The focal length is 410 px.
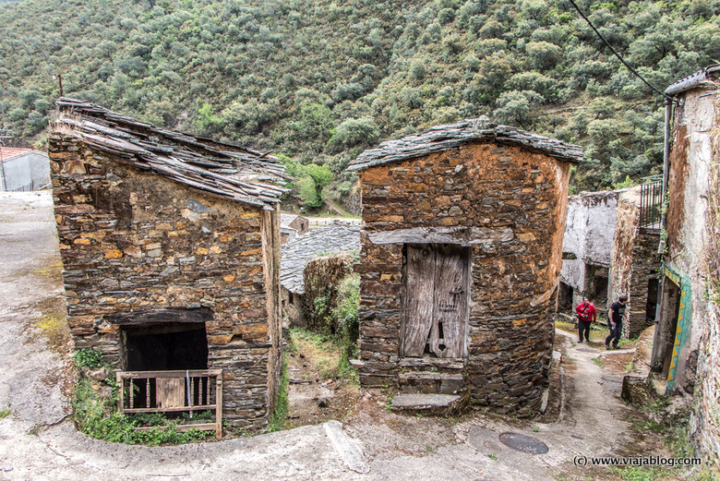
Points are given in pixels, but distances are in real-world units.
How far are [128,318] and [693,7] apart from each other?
116ft

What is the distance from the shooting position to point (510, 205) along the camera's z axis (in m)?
5.71

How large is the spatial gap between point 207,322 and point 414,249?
3.05 meters

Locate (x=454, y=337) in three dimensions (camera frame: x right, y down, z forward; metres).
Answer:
(1.45, 1.48, 6.26)

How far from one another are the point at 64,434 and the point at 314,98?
141ft

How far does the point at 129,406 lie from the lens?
522cm

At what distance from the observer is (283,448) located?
15.9 ft

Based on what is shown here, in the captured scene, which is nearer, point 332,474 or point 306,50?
point 332,474

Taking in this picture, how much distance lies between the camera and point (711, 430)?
4.41 metres

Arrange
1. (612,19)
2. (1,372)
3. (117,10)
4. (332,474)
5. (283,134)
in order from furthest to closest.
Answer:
(117,10)
(283,134)
(612,19)
(1,372)
(332,474)

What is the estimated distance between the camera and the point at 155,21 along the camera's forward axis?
51.6 meters

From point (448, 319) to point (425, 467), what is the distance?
2.19 meters

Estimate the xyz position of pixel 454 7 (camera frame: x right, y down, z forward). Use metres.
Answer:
(9.33, -22.94, 40.41)

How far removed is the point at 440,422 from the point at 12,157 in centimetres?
3182

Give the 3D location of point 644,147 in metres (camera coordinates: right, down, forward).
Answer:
(15.15, -4.96, 21.80)

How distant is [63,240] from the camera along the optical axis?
4.93 meters

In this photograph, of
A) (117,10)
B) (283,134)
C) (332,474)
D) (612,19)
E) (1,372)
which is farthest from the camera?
(117,10)

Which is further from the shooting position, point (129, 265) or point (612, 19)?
point (612, 19)

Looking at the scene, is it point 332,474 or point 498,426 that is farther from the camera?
point 498,426

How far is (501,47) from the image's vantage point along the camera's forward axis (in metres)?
32.4

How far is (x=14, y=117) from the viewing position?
129 feet

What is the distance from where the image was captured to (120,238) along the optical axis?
4992mm

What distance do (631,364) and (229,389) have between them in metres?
8.44
